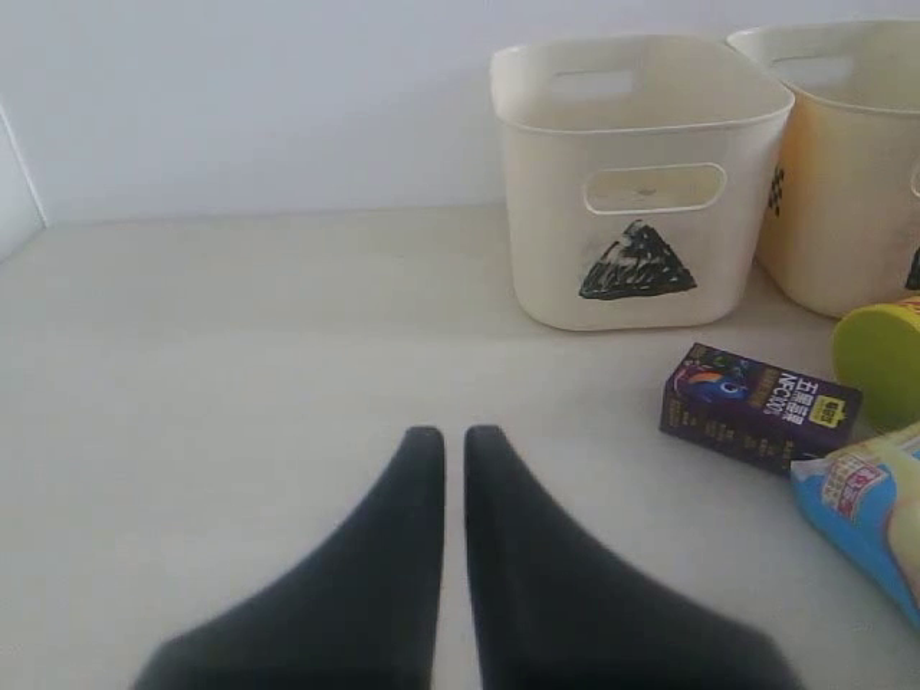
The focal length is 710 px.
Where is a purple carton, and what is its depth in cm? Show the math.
Pixel: (759, 407)
Edge pixels: (743, 461), (771, 365)
Span in pixels = √((771 - 743)² + (461 - 365)²) = 100 px
Real span ≈ 5.5 cm
Depth = focal length × real span / span in pixels = 710 × 5.5 / 100 = 39.0 cm
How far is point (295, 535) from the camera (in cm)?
35.7
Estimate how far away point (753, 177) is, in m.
0.423
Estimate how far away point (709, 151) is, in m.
0.400
